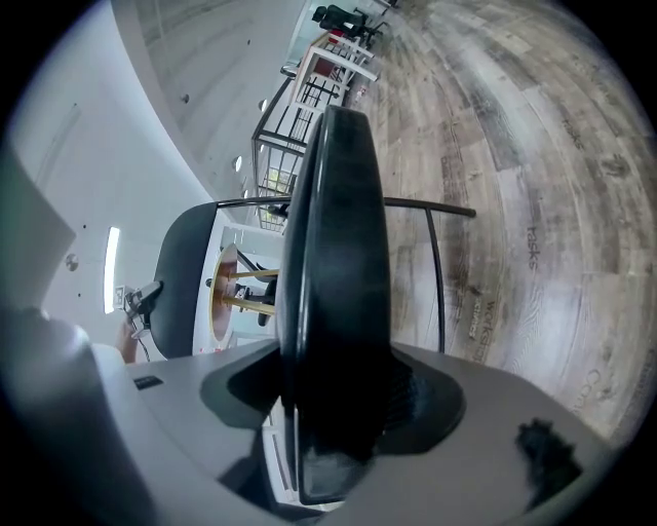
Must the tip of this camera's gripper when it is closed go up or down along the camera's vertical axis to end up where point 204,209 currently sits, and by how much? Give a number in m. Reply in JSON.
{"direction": "up", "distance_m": 0.210}

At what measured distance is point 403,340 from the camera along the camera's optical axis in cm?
50.5

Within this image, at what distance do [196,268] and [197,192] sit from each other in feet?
13.227

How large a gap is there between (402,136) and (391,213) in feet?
1.484

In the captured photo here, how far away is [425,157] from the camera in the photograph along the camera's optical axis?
0.511m

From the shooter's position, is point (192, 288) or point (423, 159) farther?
point (423, 159)

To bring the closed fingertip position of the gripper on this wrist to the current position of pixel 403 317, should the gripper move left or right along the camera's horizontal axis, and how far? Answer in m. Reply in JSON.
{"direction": "right", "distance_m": 0.275}

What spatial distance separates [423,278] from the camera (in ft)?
1.591

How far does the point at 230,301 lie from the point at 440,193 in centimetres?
104.2

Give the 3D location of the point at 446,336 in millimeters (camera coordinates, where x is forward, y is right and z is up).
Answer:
(371, 337, -213)

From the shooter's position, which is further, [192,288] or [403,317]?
[403,317]

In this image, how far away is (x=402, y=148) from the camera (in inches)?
24.96

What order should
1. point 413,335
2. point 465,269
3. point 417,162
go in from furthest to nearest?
point 417,162 → point 413,335 → point 465,269

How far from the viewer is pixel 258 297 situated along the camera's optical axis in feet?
4.417

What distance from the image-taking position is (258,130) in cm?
139.5

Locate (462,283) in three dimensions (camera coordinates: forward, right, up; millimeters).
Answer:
(361, 371, -53)

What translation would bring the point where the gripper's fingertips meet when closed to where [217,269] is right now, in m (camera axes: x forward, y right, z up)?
(0.492, -0.507, 0.030)

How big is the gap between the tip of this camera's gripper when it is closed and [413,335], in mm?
509

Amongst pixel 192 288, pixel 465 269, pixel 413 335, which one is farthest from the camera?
pixel 413 335

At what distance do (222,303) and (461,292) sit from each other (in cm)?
102.4

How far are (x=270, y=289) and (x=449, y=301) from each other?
144.3 centimetres

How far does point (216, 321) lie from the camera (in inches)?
24.62

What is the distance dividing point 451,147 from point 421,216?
29.4cm

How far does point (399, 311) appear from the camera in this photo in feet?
1.808

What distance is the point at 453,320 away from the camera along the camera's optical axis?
364mm

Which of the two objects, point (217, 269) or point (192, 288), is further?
point (217, 269)

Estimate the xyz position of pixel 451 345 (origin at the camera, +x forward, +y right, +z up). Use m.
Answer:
(0.349, 0.343, -0.234)
